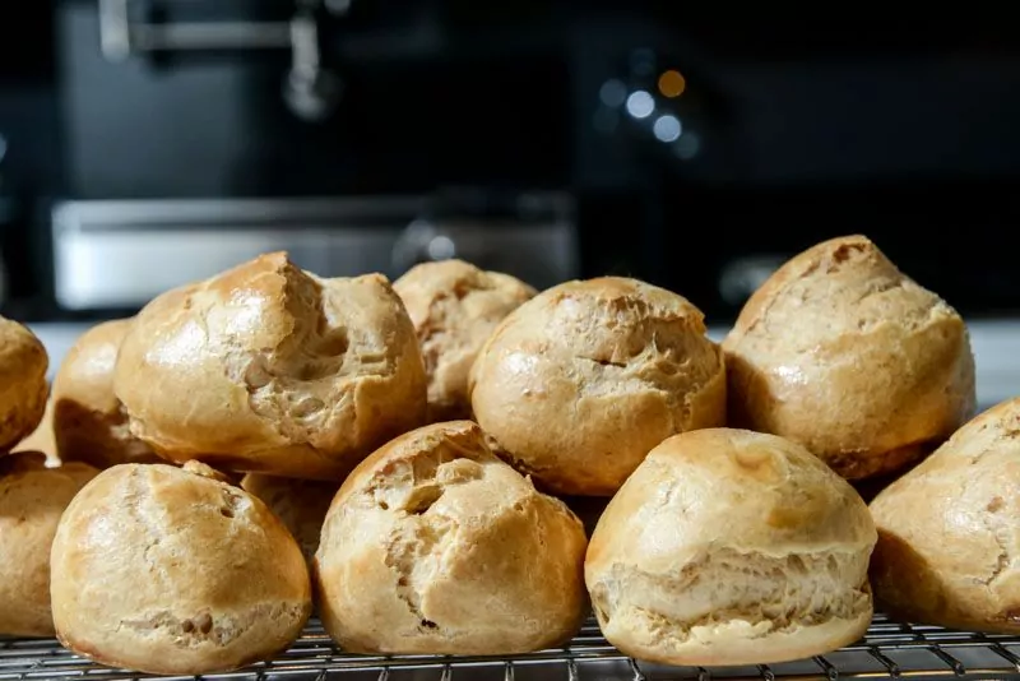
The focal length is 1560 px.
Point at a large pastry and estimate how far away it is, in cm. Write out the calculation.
Location: (731, 554)
Edges: (585, 561), (874, 543)
Size in pixels = sqrt((874 - 585)^2 + (561 - 543)^2) = 290 px
Physical size: about 6.3 cm
Distance = focal length * physical size / size in pixels = 1560 * 6.3 / 290 = 33.9 cm
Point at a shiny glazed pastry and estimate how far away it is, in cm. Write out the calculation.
Location: (272, 370)
Edges: (116, 375), (422, 367)
Size in pixels = sqrt((422 - 116)^2 + (375 - 367)^2) = 306 px
Physical size: about 7.2 cm
Distance = focal length * physical size / size in pixels = 1560 * 7.2 / 306 = 36.7 cm
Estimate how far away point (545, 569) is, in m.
0.351
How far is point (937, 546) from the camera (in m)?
0.355
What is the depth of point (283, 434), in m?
0.362
